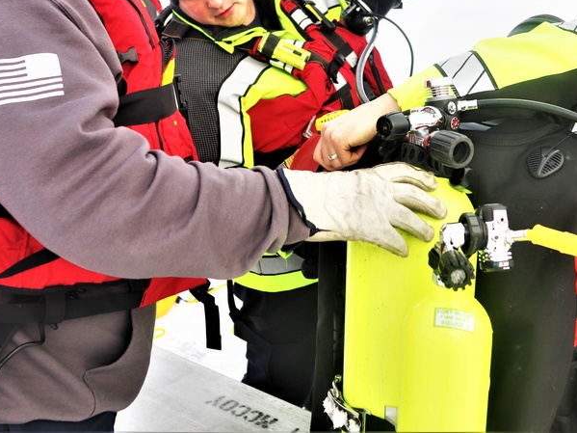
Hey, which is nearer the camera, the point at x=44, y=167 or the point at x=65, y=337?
The point at x=44, y=167.
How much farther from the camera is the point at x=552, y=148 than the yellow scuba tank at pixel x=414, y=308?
~17.0 centimeters.
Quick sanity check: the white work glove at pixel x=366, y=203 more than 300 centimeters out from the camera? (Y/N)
N.
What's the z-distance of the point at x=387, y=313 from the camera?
~105.1 centimeters.
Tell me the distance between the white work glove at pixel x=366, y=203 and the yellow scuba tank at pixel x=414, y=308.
~14.6 centimeters.
